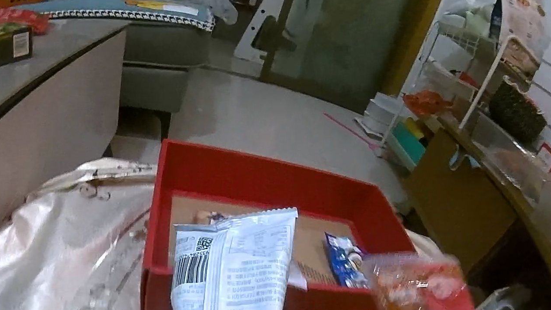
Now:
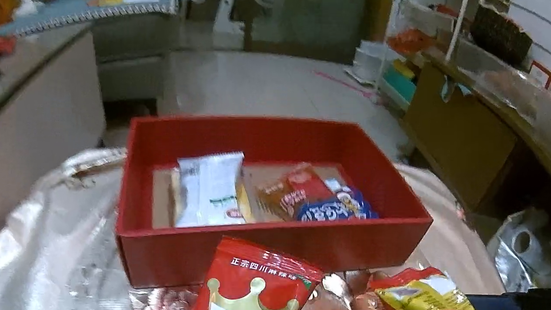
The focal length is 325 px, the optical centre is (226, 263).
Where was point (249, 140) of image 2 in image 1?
[270, 183]
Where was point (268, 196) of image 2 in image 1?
hidden
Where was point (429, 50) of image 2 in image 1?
[445, 115]
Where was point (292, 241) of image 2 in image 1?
[312, 301]
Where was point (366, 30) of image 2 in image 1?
[383, 82]
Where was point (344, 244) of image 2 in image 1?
[356, 308]
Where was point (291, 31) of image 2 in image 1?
[310, 70]
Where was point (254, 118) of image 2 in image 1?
[283, 163]
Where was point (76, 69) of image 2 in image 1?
[104, 67]
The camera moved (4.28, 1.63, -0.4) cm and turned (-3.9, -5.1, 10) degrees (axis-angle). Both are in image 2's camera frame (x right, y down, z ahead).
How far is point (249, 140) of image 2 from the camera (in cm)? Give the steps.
In image 1: (270, 183)
Lens distortion: too large to triangulate
Estimated depth ≈ 37.4 cm
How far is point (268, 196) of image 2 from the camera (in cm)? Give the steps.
In image 1: hidden, so can't triangulate
Estimated depth ≈ 34.1 cm
